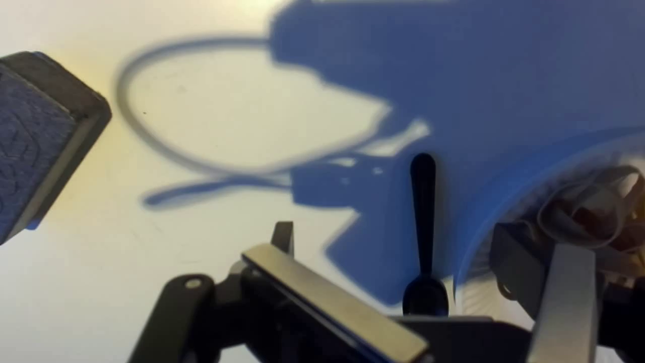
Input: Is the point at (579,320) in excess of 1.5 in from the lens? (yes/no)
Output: yes
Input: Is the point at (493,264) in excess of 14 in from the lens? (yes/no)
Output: no
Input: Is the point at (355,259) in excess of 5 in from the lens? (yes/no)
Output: yes
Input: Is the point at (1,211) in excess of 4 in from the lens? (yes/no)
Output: yes
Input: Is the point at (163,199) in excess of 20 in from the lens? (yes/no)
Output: no
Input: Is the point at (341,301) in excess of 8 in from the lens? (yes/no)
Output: no
